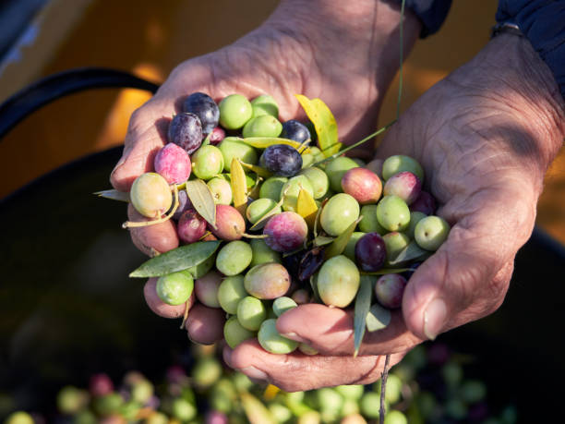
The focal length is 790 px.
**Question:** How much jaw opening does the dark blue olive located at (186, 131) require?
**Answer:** My estimate is 1.6 centimetres.

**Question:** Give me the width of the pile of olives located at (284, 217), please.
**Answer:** It measures about 12.9 centimetres.

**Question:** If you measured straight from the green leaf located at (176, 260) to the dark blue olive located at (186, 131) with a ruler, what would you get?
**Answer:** 6.3 centimetres

